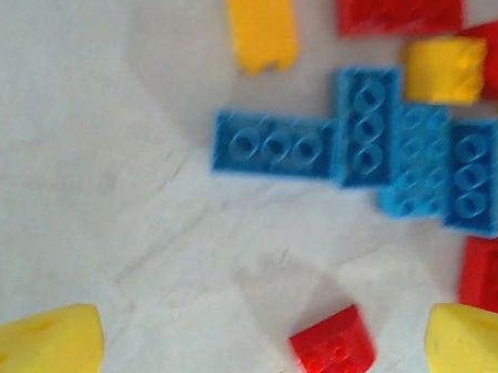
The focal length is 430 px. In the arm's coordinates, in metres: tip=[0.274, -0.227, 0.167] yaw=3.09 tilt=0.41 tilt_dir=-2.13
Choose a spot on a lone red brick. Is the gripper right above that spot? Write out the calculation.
Lone red brick: pixel (333, 349)
Going straight down, the gripper lands at: (206, 202)
Error right in the image ≈ 0.066 m
Error up in the image ≈ -0.082 m
Image right, in the arm's axes = (cos(yaw), sin(yaw)) = (cos(3.09), sin(3.09)) = (-0.999, 0.052)
Image up, in the arm's axes = (-sin(yaw), cos(yaw)) = (-0.052, -0.999)
Move = error right * image right + error up * image up = 0.066 * (-0.999, 0.052) + (-0.082) * (-0.052, -0.999) = (-0.062, 0.085) m
Target = tip + move = (0.274, -0.227) + (-0.062, 0.085) = (0.212, -0.142) m
Length of the move = sqrt((-0.062)^2 + 0.085^2) = 0.105 m
Lined up (within 0.02 m)? 0.105 >= 0.02, so no
